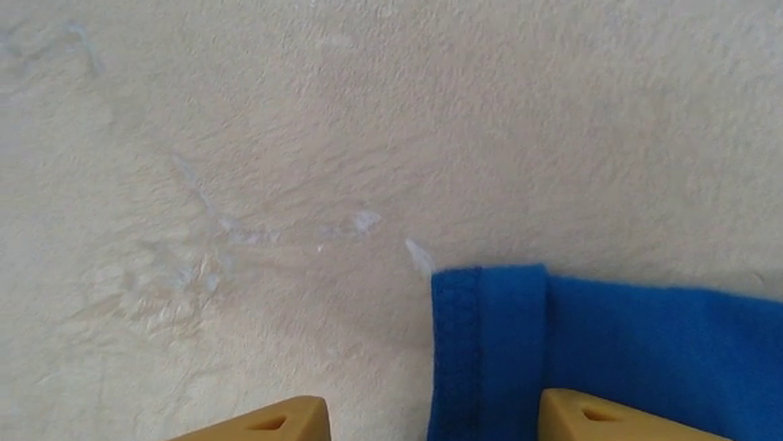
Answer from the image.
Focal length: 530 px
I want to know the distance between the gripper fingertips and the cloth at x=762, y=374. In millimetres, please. 53 millimetres.
